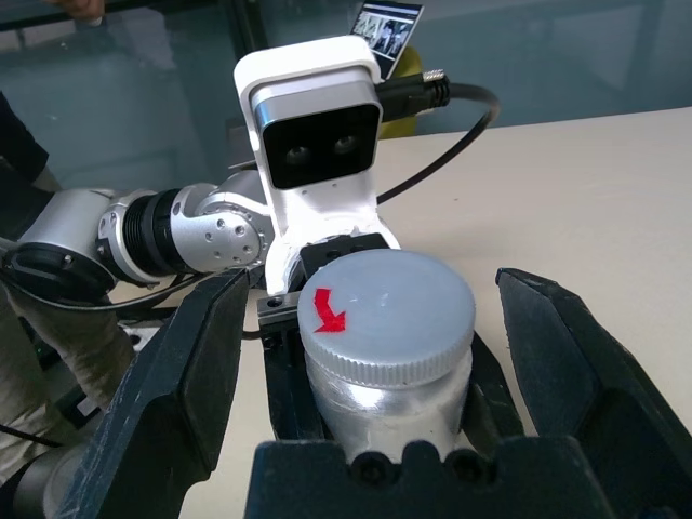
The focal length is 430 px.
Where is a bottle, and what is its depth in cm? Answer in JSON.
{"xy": [385, 351], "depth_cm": 10.8}
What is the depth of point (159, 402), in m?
0.072
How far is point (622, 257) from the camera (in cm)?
39.7
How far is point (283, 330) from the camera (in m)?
0.157
